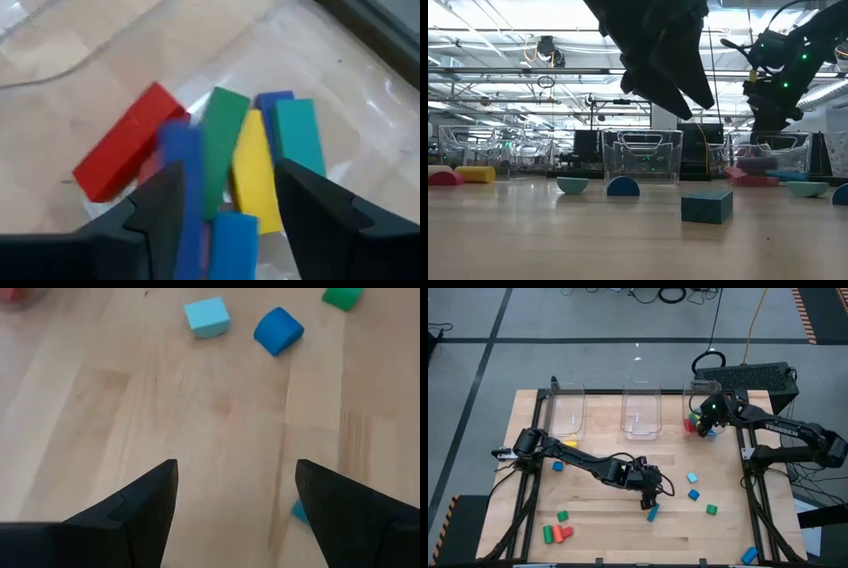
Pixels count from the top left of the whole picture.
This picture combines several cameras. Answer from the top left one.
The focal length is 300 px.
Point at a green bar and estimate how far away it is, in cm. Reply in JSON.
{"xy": [222, 132], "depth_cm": 17.8}
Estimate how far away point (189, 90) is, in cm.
21.5
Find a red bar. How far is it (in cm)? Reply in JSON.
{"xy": [126, 140], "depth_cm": 17.3}
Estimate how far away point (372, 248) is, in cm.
5.4
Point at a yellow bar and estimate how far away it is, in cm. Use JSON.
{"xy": [253, 169], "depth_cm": 18.4}
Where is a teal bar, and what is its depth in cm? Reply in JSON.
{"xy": [296, 137], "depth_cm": 18.4}
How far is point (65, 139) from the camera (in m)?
0.200
